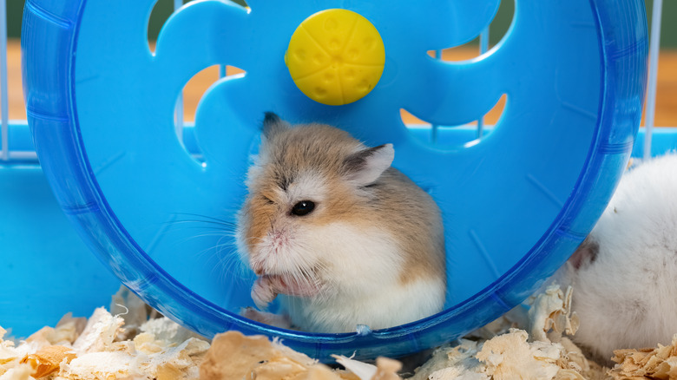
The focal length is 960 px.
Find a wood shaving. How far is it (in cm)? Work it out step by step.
Pixel: (552, 315)
Opposite edges: (543, 341), (561, 289)
Size in the image = √((561 - 543)² + (341 - 289)²) = 55 px
True size ≈ 1.4 cm
Distance = focal length · true size / size in the image = 960 · 1.4 / 55 = 24.4 cm
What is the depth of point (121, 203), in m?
0.25
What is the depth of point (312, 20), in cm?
24.0
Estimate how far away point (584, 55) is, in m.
0.23
